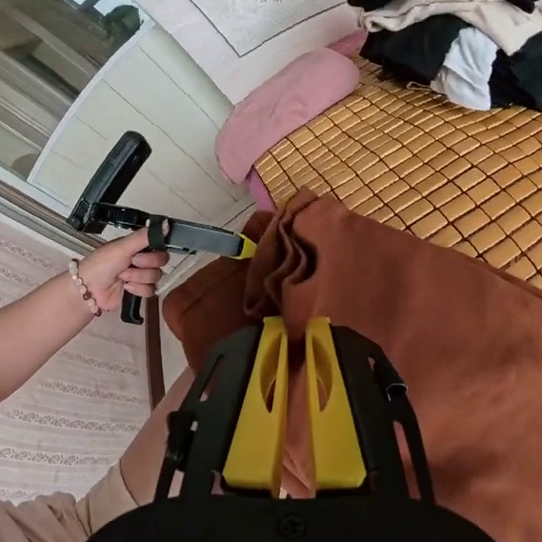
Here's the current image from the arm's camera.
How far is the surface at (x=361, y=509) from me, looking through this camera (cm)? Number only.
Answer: 3.7
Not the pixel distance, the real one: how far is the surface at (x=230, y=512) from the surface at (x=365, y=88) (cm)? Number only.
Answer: 59.3
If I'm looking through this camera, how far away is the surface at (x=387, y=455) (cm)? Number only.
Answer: 5.3
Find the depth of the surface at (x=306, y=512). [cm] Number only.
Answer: 3.8
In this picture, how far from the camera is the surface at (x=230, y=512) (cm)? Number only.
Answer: 3.9
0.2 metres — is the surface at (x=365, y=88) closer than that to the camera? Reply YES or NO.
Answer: NO
